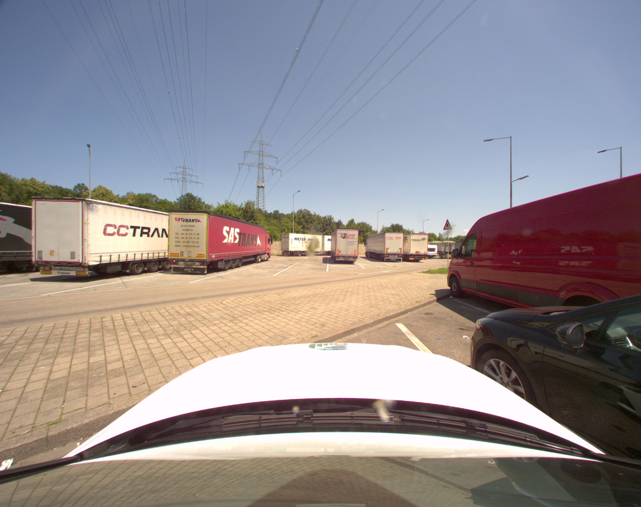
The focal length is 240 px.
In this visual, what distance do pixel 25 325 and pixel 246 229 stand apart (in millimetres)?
17730

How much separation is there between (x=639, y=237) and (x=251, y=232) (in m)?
23.0

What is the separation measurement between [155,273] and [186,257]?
2579 millimetres

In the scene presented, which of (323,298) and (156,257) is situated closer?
(323,298)

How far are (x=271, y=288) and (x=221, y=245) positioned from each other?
8.91m

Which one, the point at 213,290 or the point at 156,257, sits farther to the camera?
the point at 156,257

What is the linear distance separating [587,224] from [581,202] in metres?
0.37

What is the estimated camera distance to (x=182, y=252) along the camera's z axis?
49.6 feet

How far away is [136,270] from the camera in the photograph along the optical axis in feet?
48.2

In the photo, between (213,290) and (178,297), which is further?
(213,290)

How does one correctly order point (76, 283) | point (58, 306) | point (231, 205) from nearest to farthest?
point (58, 306) → point (76, 283) → point (231, 205)

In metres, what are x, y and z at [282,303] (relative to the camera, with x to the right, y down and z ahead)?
(-1.17, 1.38, 6.60)

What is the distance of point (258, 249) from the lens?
25.4 m

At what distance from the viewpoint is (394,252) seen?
105ft

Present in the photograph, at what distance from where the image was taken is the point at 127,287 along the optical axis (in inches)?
422

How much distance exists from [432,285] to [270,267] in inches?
575

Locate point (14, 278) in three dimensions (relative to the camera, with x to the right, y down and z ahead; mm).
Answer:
(-16268, 1382, 12577)

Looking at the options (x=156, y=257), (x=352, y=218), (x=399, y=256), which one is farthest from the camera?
(x=352, y=218)

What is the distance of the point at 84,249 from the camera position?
11.5m

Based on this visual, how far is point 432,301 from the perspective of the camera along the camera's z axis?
724 centimetres

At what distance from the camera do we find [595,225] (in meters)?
3.58

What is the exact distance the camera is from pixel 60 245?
1144 cm

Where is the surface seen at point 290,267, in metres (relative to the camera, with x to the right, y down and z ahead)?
(-3.04, 1.38, 21.43)
